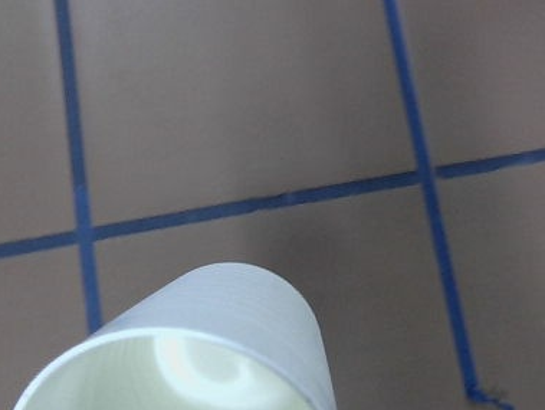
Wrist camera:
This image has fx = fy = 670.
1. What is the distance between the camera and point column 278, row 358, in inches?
I'd say 5.6 inches.
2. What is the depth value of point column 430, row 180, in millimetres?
471 millimetres or so.
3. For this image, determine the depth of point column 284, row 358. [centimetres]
Roughly 14.5 centimetres from the viewpoint.
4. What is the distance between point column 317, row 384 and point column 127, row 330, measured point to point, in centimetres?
My estimate is 4.4 centimetres.
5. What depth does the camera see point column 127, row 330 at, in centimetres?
Maybe 14.3 centimetres.
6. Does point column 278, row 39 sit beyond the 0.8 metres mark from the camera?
No.
